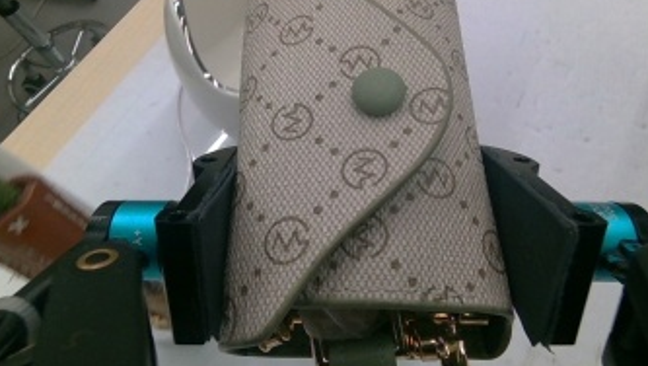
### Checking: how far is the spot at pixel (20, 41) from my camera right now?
The camera sees the spot at pixel (20, 41) at a depth of 137.9 cm.

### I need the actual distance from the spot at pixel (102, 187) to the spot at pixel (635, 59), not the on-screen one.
The spot at pixel (102, 187) and the spot at pixel (635, 59) are 34.9 cm apart.

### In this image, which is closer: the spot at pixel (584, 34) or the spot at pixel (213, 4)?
Comparing how far the spot at pixel (584, 34) and the spot at pixel (213, 4) are from the camera, the nearer is the spot at pixel (213, 4).

